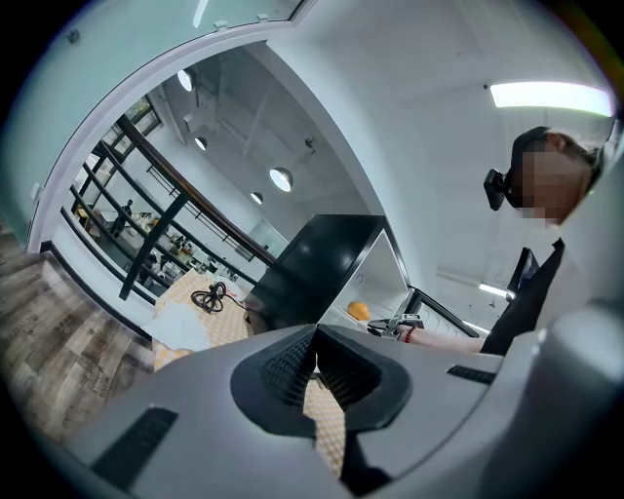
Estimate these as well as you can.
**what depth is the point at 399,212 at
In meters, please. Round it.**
The camera is 1.81 meters from the point at 399,212.

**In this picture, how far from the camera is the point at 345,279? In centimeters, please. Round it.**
Somewhere near 33 centimeters.

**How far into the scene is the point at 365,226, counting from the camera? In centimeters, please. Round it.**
Estimated at 38 centimeters.

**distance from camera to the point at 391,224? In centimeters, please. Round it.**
Close to 174 centimeters.

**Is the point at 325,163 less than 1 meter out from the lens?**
No.

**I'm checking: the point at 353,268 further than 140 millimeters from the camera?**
Yes.

